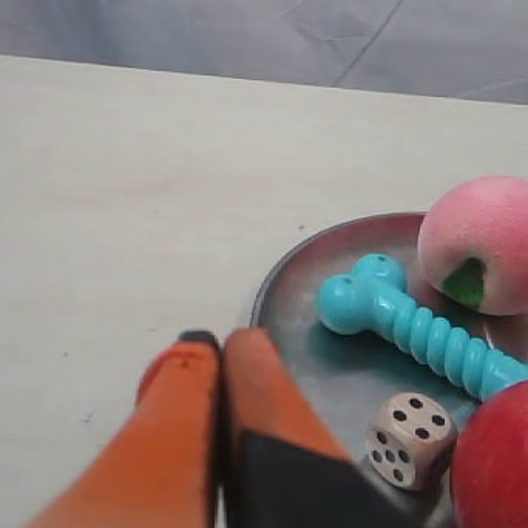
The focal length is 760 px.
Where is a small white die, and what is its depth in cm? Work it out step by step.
Position in the image: (409, 439)
Edge pixels: (389, 482), (429, 398)
Apparent size = √((429 − 389)² + (482 − 398)²) = 93 px
Real size ≈ 3.9 cm
Distance from the camera = focal length × real size ÷ apparent size = 760 × 3.9 ÷ 93 = 31.9 cm
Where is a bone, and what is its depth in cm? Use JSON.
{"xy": [420, 332], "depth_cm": 37.8}
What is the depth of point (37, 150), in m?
0.546
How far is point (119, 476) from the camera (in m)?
0.076
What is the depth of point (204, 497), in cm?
7.4
